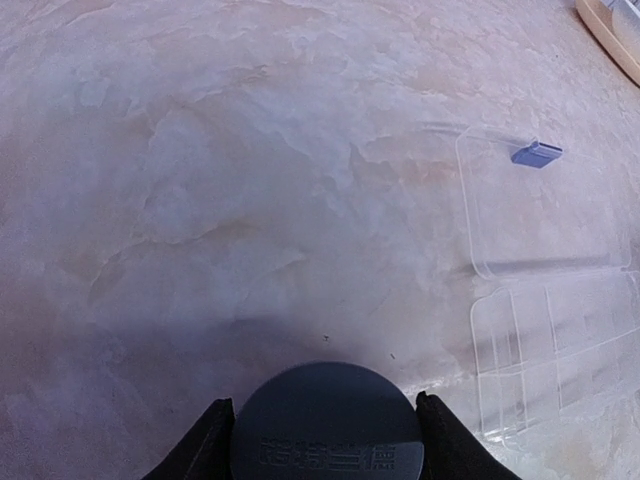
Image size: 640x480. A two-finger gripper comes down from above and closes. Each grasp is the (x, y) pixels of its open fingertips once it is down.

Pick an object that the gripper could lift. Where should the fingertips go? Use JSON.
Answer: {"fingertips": [[527, 139], [539, 184]]}

